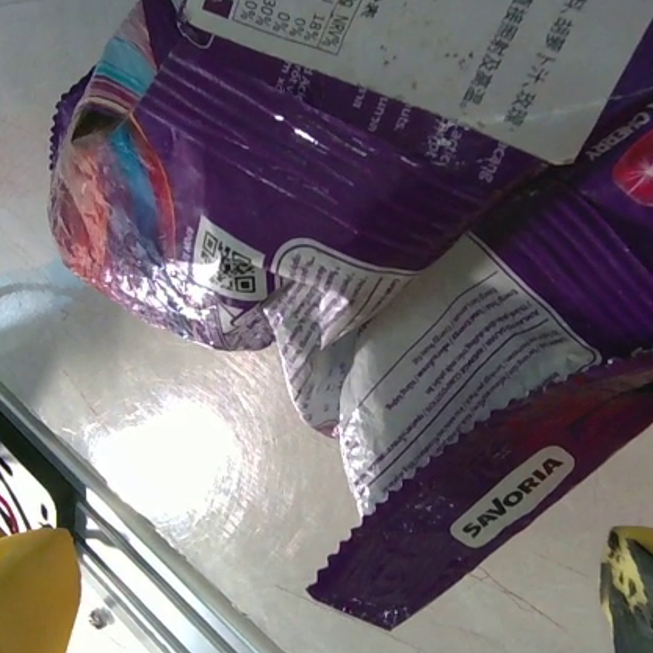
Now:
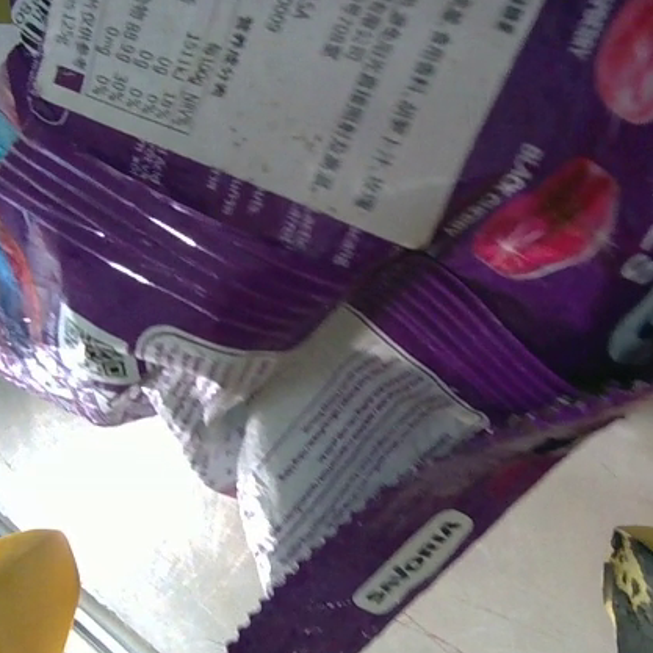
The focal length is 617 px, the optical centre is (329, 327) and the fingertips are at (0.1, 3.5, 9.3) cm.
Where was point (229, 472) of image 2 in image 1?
[327, 408]
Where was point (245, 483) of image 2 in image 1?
[349, 413]
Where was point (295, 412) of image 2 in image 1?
[407, 343]
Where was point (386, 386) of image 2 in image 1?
[498, 320]
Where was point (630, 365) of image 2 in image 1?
out of view
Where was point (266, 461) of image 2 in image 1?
[375, 390]
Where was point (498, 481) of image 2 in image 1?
[608, 420]
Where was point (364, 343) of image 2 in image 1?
[483, 275]
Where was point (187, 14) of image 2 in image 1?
out of view
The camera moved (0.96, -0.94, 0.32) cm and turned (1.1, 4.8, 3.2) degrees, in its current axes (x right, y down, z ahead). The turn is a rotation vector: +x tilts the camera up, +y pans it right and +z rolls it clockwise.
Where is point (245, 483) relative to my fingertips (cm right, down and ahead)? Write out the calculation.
Same point in image 1: (349, 413)
Lens distortion: small
Without the rotation = (349, 413) rotated by (-1.1, -4.8, -3.2) degrees = (302, 425)
Shift in y = 425 - 483 = -58 px
Pixels from centre = 425 - 327 = 98 px
Depth = (focal length × move down - pixels from centre × move ahead) / shift = (617 × (-0.94) - 98 × 0.32) / (-58) = (-579.98 - 31.36) / (-58) = -611.34 / (-58) = 10.5 cm
Right of the camera = (x - centre x) × depth / focal length = (245 - 329) × 10.5 / 617 = -1.4 cm
Down from the camera = (y - centre y) × depth / focal length = (483 - 327) × 10.5 / 617 = 2.7 cm
Offset = (right, down, depth) - fingertips = (-1.4, 2.7, 10.5) - (0.1, 3.5, 9.3) = (-1.5, -0.8, 1.2) cm
If I closed now, would that point be between the fingertips? maybe
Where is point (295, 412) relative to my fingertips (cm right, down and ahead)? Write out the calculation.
Same point in image 1: (407, 343)
Lens distortion: small
Without the rotation = (407, 343) rotated by (-1.1, -4.8, -3.2) degrees = (356, 352)
Shift in x = 356 - 295 = 61 px
Pixels from centre = 356 - 329 = 27 px
Depth = (focal length × move right - pixels from centre × move ahead) / shift = (617 × 0.96 - 27 × 0.32) / 61 = (592.32 - 8.64) / 61 = 583.68 / 61 = 9.6 cm
Right of the camera = (x - centre x) × depth / focal length = (295 - 329) × 9.6 / 617 = -0.5 cm
Down from the camera = (y - centre y) × depth / focal length = (412 - 327) × 9.6 / 617 = 1.3 cm
Offset = (right, down, depth) - fingertips = (-0.5, 1.3, 9.6) - (0.1, 3.5, 9.3) = (-0.6, -2.2, 0.3) cm
If I closed now, would that point be between the fingertips? no
